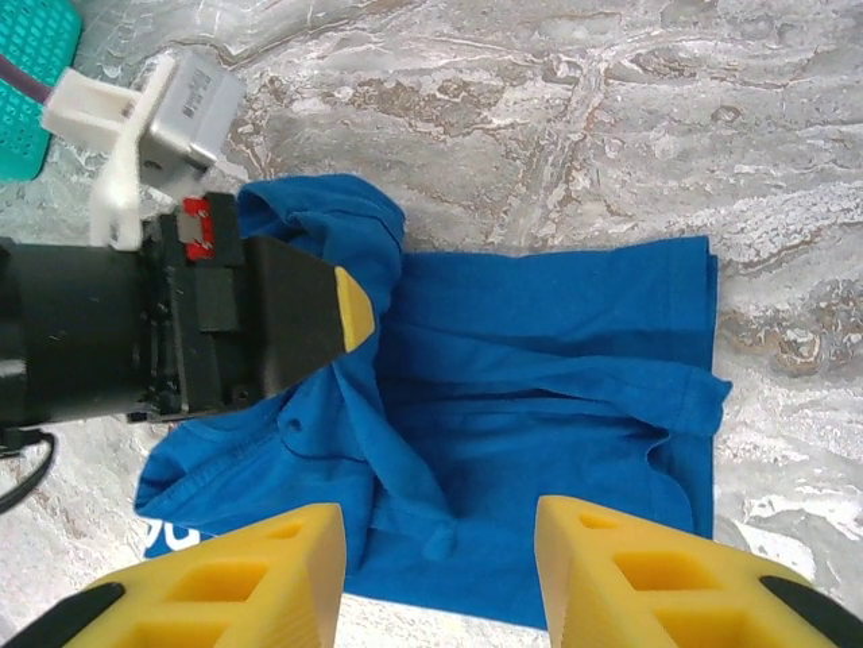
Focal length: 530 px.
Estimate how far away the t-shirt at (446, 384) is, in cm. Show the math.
Real span ≈ 20.4 cm
Opposite edges: (408, 603), (469, 254)
Apparent span = √((469 − 408)² + (603 − 254)²) = 354 px
Distance from the camera = focal length × real span / apparent span = 530 × 20.4 / 354 = 30.5 cm
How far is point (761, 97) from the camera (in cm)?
29.3
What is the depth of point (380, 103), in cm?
39.1
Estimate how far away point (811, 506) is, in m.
0.243
